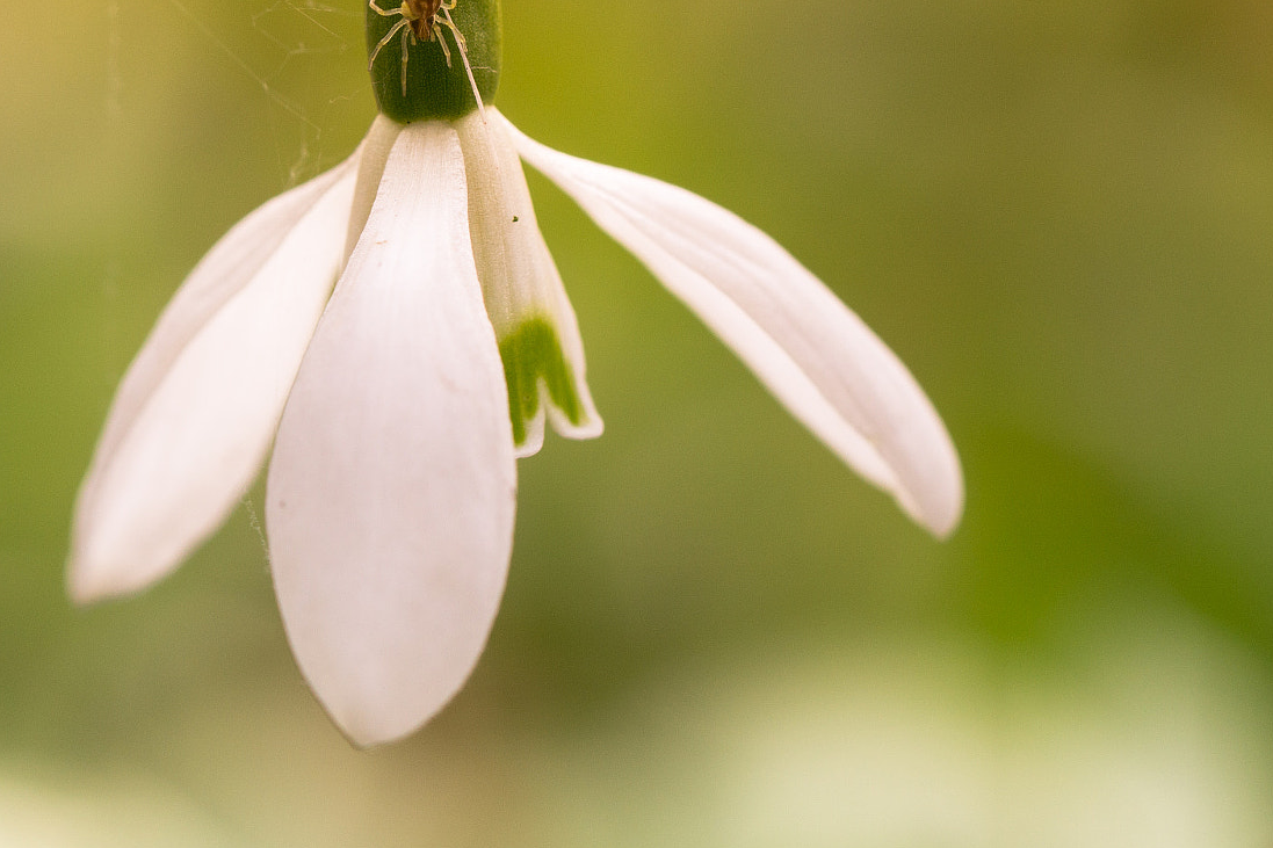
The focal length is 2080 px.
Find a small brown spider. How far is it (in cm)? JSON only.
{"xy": [421, 6], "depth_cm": 7.5}
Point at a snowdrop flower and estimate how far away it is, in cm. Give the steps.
Position in the image: (440, 364)
Edges: (76, 535), (744, 223)
Apparent size = √((744 − 76)² + (535 − 223)²) = 737 px
Actual size ≈ 2.6 cm
Distance = focal length × actual size / apparent size = 2080 × 2.6 / 737 = 7.3 cm
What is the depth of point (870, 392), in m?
0.071
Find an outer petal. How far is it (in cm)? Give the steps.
Position in the image: (399, 462)
Edges: (376, 740), (421, 123)
Apparent size = √((421 − 376)² + (740 − 123)²) = 619 px
Actual size ≈ 2.0 cm
Distance = focal length × actual size / apparent size = 2080 × 2.0 / 619 = 6.7 cm
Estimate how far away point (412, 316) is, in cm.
6.9
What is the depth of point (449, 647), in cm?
6.3
